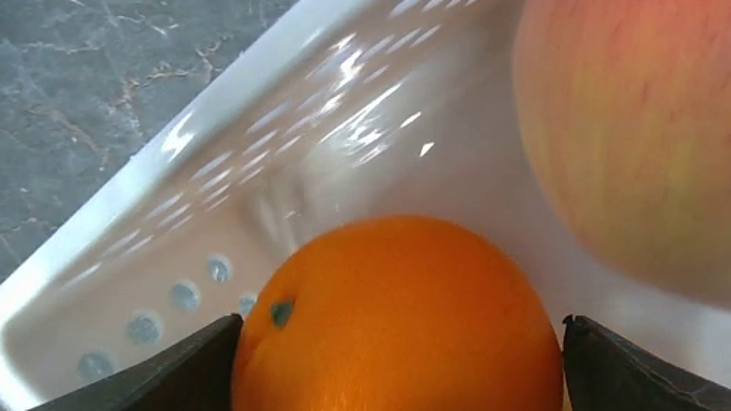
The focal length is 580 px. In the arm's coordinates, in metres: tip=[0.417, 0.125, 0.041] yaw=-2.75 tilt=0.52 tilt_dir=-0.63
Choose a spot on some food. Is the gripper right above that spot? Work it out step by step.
Food: at (398, 367)
Spot straight below the gripper: (402, 323)
Offset right in the image ≈ 0.011 m
Offset up in the image ≈ 0.017 m, after correcting for the viewing angle (in raw pixels, the point is below the landing spot)
Image right, in the arm's axes = (cos(yaw), sin(yaw)) = (cos(-2.75), sin(-2.75)) = (-0.924, -0.382)
Image up, in the arm's axes = (-sin(yaw), cos(yaw)) = (0.382, -0.924)
Move = offset right × image right + offset up × image up = 0.011 × (-0.924, -0.382) + 0.017 × (0.382, -0.924) = (-0.004, -0.020) m
New position = tip + move = (0.417, 0.125) + (-0.004, -0.020) = (0.413, 0.105) m
Length of the move = √((-0.004)² + (-0.020)²) = 0.02040 m
Lined up (within 0.02 m)? 0.02040 ≥ 0.02, so no
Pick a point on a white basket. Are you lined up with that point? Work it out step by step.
White basket: at (369, 106)
Spot straight below the gripper: (402, 323)
Offset right in the image ≈ -0.017 m
Offset up in the image ≈ 0.050 m
Image right, in the arm's axes = (cos(yaw), sin(yaw)) = (cos(-2.75), sin(-2.75)) = (-0.924, -0.382)
Image up, in the arm's axes = (-sin(yaw), cos(yaw)) = (0.382, -0.924)
Move = offset right × image right + offset up × image up = -0.017 × (-0.924, -0.382) + 0.050 × (0.382, -0.924) = (0.035, -0.040) m
New position = tip + move = (0.417, 0.125) + (0.035, -0.040) = (0.452, 0.085) m
Length of the move = √(0.035² + (-0.040)²) = 0.053 m
Lined up (within 0.02 m)? 0.053 ≥ 0.02, so no
